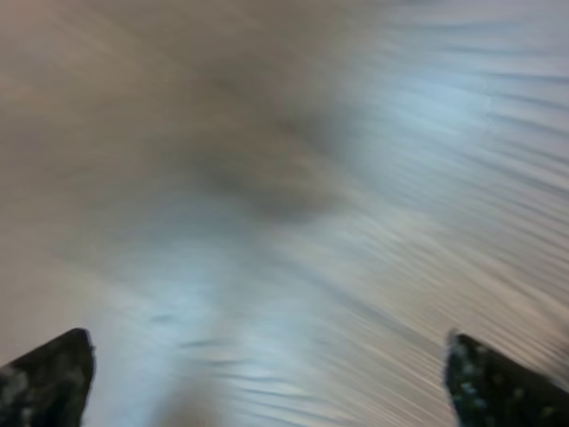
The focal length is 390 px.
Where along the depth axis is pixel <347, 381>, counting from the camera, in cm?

Close to 30.2 centimetres.

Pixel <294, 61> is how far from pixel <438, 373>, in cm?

About 25.0 centimetres.

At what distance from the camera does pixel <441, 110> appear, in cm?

Maybe 23.8 centimetres.

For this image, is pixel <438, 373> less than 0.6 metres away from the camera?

Yep.

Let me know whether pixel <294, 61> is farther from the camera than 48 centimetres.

Nope.

